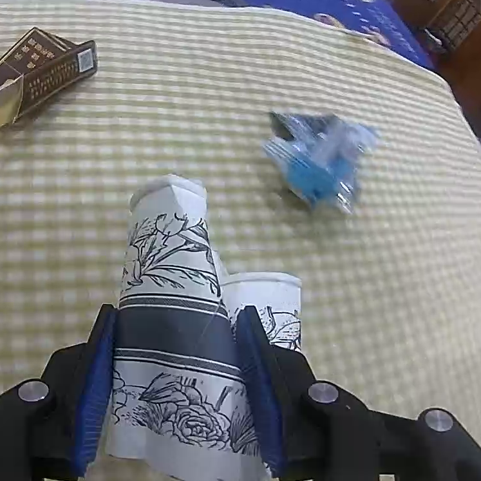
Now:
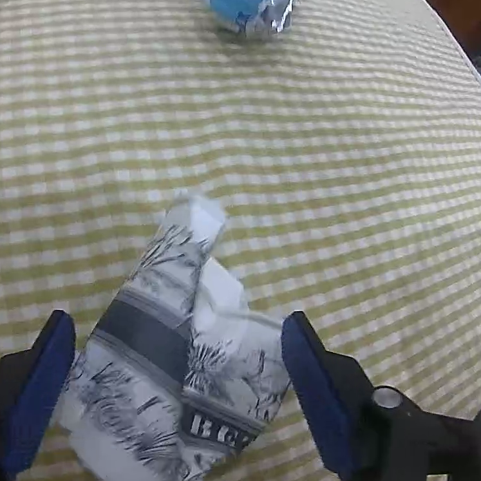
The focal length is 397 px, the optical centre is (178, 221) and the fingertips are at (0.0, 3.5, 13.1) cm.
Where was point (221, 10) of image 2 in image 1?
[296, 181]
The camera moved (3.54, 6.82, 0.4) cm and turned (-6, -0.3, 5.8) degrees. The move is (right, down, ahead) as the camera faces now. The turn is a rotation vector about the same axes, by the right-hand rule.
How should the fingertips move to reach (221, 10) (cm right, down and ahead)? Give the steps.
Match in image 1: (296, 181)
Lens distortion: too large to triangulate
Estimated depth ≈ 19.3 cm
Right of the camera ≈ 2.3 cm
Down from the camera ≈ -11.4 cm
Offset = (right, down, depth) - fingertips = (2.3, -11.4, 19.3) - (0.0, 3.5, 13.1) = (2.3, -14.9, 6.2) cm
Between the fingers? no
